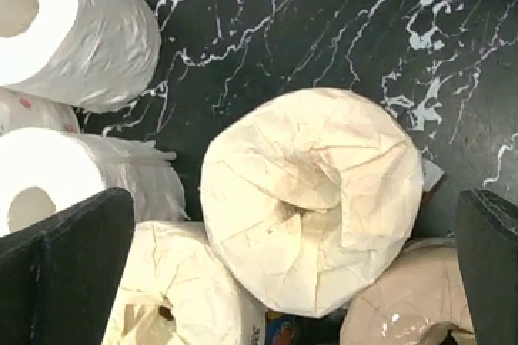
<question>If the white roll at (x=34, y=173) rolls and bumps the paper towel wrapper at (x=314, y=178), does the paper towel wrapper at (x=314, y=178) get pushed right or left as the camera sees it?</question>
<answer>right</answer>
<question>If you removed whichever of the paper towel wrapper at (x=314, y=178) or the white roll at (x=34, y=173) is further left in the image, which would remain?</question>
<answer>the paper towel wrapper</answer>
